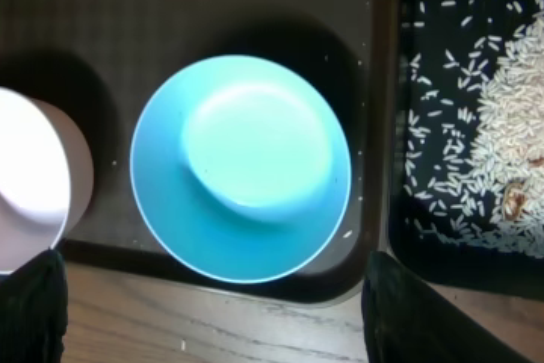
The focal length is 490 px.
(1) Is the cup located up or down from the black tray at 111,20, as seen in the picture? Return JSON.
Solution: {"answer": "down"}
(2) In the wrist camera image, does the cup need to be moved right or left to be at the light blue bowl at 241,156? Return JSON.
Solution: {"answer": "right"}
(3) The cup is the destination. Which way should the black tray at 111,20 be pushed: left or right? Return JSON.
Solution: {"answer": "left"}
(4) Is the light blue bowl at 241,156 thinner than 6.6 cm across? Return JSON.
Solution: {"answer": false}
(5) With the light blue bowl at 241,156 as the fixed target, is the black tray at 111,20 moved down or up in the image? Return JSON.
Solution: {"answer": "down"}
